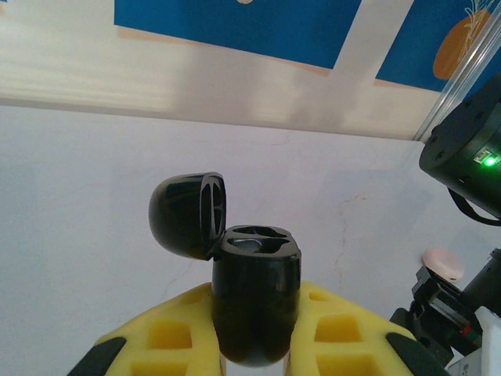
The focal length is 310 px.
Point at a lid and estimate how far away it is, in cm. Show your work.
Location: (186, 203)
Edge pixels: (187, 175), (187, 256)
Size in pixels = 256 − 175 = 81 px
Real size ≈ 2.0 cm
Distance from the camera = focal length × real size ÷ size in pixels = 310 × 2.0 ÷ 81 = 7.7 cm
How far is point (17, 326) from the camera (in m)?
0.218
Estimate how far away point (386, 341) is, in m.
0.061
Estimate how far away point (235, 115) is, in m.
0.611
